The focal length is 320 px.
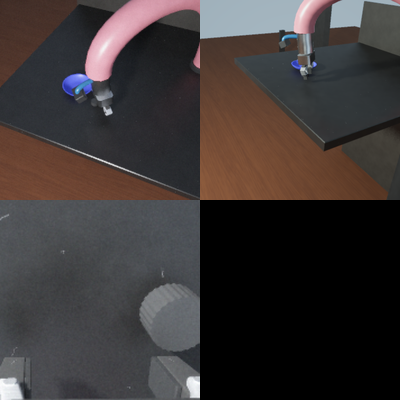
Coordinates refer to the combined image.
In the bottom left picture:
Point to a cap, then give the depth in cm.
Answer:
(175, 317), 13.8 cm

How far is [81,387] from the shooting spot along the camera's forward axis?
0.533 ft

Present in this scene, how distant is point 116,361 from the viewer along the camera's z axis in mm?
160

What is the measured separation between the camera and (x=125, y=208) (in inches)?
5.16

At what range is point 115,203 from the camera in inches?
5.09

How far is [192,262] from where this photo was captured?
0.480ft

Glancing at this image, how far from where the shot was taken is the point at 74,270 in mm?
137
